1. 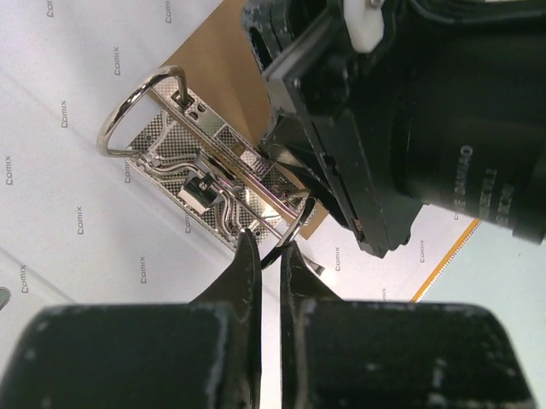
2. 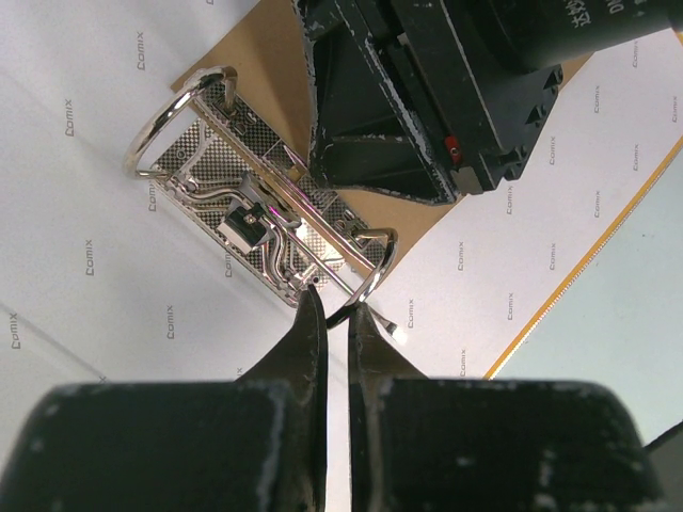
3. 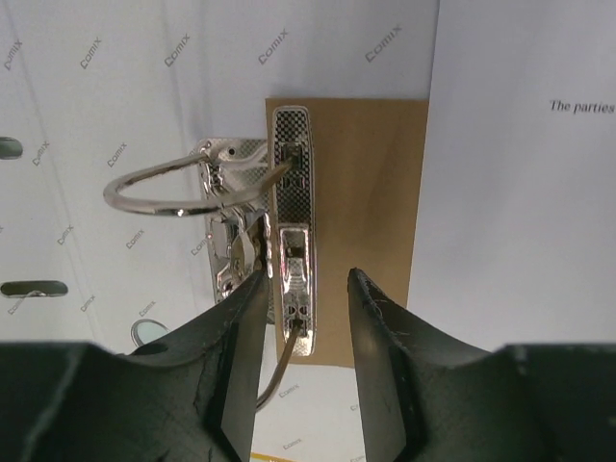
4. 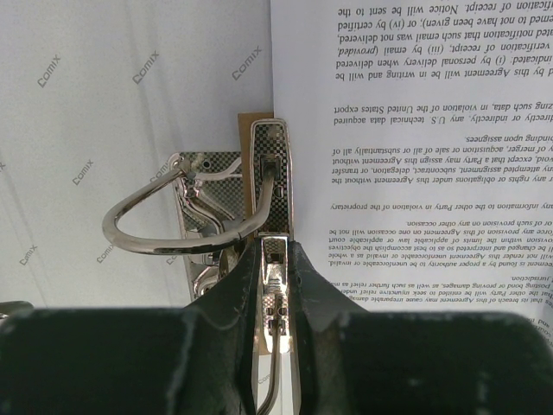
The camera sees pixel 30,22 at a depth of 13.2 cm.
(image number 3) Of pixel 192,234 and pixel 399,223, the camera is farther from pixel 192,234.
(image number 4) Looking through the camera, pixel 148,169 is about 15.3 cm away.
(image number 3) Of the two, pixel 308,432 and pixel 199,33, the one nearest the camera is pixel 199,33.
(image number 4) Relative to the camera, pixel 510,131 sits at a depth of 13.6 cm.
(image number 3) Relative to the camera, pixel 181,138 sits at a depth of 16.2 cm.
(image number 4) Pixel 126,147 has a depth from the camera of 14.9 cm.
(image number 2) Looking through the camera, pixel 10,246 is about 18.3 cm away.
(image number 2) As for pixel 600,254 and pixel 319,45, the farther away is pixel 600,254.
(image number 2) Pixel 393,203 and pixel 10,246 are 18.2 cm apart.
